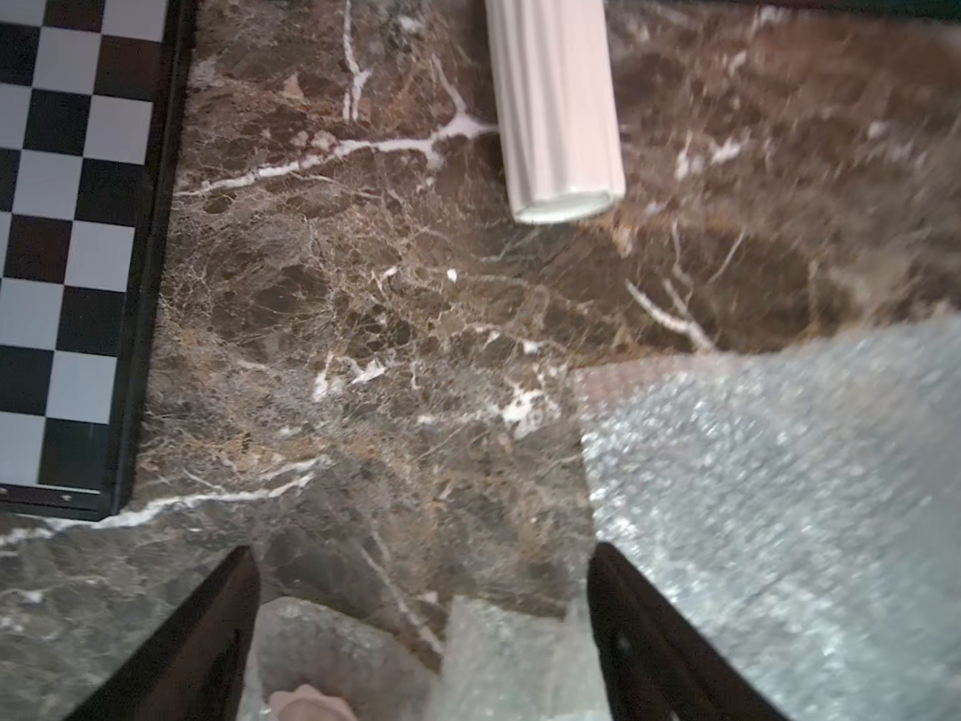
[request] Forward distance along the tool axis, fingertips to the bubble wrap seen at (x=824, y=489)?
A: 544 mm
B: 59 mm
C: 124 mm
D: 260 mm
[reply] C
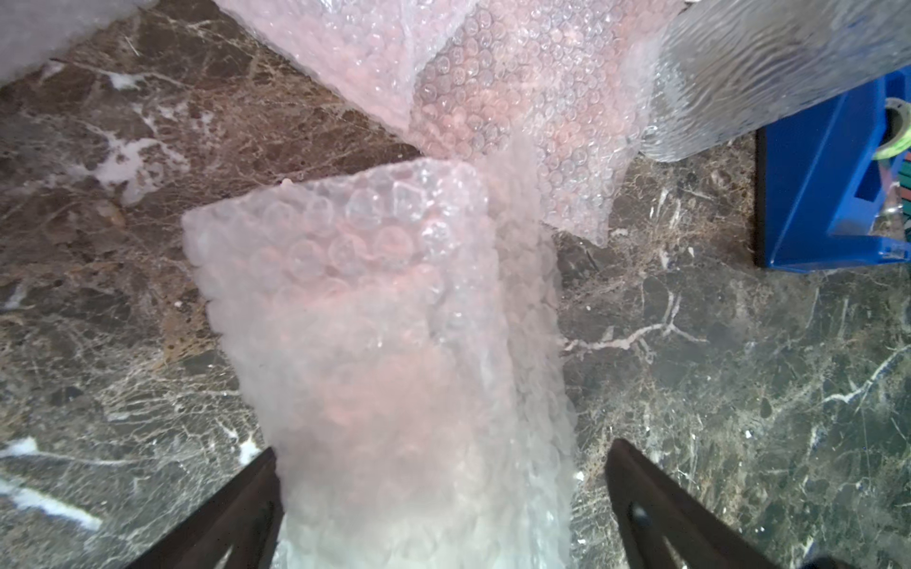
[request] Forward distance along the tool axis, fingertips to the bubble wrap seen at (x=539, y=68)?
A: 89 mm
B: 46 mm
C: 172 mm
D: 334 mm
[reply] C
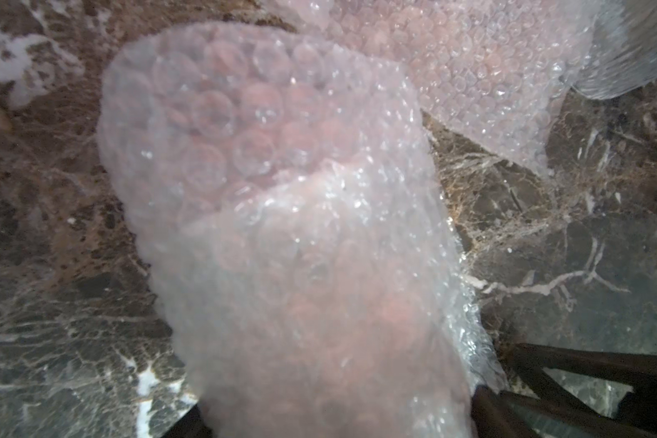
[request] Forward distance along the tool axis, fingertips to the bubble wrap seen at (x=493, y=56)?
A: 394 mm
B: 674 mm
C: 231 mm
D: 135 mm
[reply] D
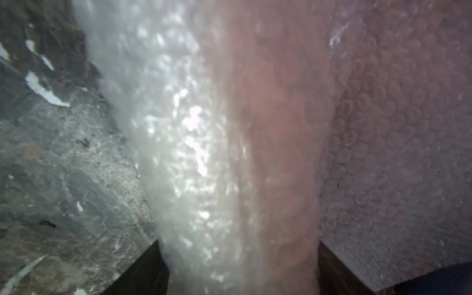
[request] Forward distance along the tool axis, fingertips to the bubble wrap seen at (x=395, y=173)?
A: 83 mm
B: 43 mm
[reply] B
